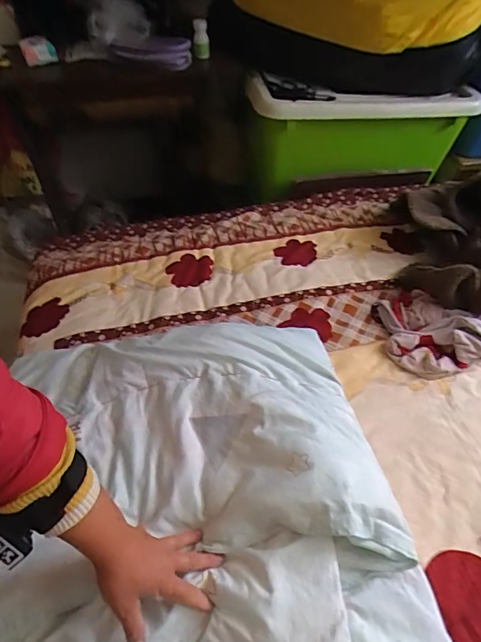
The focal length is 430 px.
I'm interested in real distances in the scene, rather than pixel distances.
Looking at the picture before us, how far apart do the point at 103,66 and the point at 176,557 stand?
106.5 centimetres

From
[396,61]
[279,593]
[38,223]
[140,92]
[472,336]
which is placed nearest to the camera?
[279,593]

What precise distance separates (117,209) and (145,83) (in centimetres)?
61.0

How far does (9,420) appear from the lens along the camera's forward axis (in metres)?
0.366

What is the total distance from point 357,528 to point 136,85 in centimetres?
102.7

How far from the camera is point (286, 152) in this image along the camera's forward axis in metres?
1.161

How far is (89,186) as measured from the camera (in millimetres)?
1794

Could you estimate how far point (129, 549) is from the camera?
0.463m

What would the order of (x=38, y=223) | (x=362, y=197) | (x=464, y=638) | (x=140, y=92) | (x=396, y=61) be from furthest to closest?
(x=38, y=223), (x=362, y=197), (x=396, y=61), (x=140, y=92), (x=464, y=638)

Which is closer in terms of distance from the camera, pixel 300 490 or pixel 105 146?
pixel 300 490

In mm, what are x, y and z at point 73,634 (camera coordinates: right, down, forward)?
(-192, 359, 493)

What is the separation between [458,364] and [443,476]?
248mm

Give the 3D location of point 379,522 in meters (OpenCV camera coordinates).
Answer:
(0.181, 0.263, 0.562)

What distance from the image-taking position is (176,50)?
987 millimetres

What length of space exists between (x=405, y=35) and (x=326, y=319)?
78.1 cm

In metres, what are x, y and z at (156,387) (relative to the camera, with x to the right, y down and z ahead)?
(-0.132, 0.104, 0.676)

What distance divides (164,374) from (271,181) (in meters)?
0.862

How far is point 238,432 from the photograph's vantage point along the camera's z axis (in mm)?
639

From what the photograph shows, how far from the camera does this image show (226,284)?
98.4 centimetres

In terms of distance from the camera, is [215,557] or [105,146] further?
[105,146]

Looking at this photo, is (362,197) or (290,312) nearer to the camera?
(290,312)

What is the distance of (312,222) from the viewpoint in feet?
3.789

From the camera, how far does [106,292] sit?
965 mm
